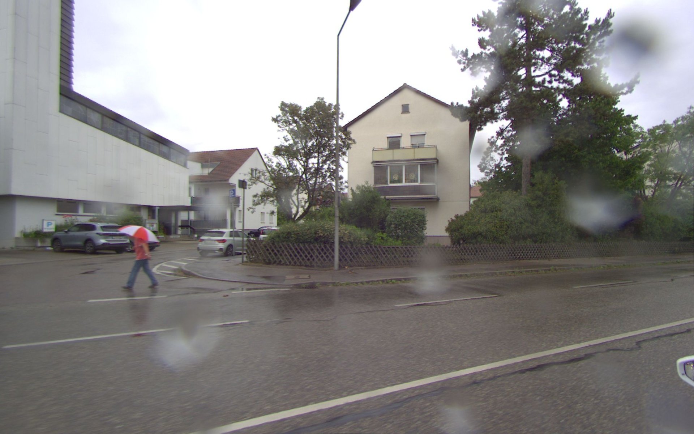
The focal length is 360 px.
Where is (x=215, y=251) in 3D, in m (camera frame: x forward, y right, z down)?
(18.24, -6.85, 1.60)

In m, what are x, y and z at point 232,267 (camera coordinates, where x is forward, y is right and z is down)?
(12.28, -4.06, 1.57)

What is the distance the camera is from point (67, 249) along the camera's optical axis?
65.5 ft

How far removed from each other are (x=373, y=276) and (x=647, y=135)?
22.1m

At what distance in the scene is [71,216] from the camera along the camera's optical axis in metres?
23.2

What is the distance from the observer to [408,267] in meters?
13.2

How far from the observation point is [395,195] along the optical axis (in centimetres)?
2574

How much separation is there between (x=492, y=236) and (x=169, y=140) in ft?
93.3

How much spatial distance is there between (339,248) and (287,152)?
395cm

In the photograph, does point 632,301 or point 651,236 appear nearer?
point 632,301

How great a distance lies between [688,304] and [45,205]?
1195 inches

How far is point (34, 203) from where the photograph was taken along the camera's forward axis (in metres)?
22.0

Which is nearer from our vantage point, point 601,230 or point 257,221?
point 601,230

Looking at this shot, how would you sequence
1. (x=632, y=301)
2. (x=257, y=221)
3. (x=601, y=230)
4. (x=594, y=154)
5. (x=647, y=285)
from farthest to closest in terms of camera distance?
(x=257, y=221) > (x=601, y=230) > (x=594, y=154) > (x=647, y=285) > (x=632, y=301)

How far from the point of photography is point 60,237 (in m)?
19.4

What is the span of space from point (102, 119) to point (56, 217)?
784 cm

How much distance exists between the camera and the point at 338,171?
1501cm

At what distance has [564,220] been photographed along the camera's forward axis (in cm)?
1833

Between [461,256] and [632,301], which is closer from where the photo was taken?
[632,301]

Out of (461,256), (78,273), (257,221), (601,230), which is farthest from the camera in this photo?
(257,221)

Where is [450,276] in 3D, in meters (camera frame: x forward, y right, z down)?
(12.10, 3.45, 1.85)

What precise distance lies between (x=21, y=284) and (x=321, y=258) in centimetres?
850

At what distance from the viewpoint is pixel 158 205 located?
29.9 meters
